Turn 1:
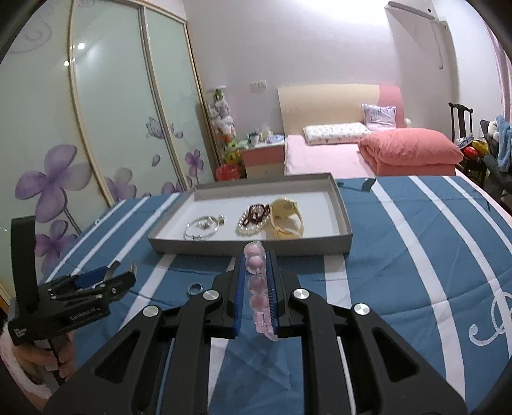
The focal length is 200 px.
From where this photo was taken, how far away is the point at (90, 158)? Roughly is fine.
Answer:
29 in
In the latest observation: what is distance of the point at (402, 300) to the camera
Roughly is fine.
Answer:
6 in
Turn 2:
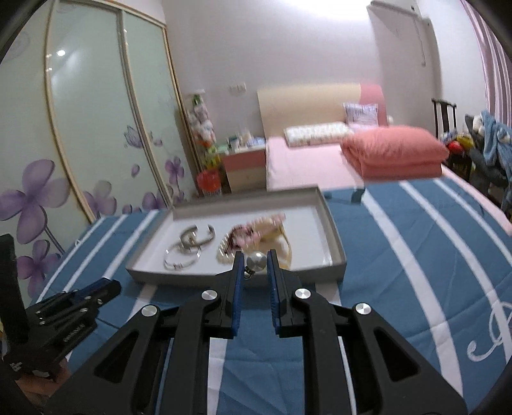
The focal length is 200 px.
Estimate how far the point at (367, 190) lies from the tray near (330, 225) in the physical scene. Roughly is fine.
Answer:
7 in
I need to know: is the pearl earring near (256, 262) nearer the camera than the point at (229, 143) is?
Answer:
Yes
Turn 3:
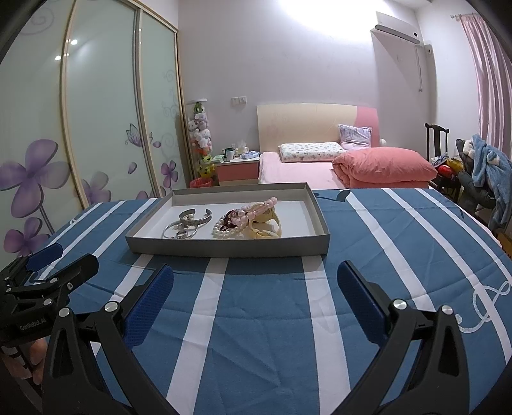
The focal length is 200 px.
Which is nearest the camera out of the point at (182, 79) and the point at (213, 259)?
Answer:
The point at (213, 259)
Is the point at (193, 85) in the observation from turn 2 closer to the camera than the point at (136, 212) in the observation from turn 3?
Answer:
No
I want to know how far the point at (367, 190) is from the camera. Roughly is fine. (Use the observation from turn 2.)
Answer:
15 in
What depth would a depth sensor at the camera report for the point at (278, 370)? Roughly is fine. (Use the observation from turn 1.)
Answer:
5 in
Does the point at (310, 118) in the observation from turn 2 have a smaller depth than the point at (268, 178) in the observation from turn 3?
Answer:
No
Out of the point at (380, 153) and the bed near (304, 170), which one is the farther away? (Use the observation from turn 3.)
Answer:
The bed near (304, 170)
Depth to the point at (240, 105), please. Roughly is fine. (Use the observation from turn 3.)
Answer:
81 in
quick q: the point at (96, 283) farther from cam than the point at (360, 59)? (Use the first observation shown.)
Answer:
No
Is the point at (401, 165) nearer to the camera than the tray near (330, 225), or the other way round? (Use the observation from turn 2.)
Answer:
The tray near (330, 225)
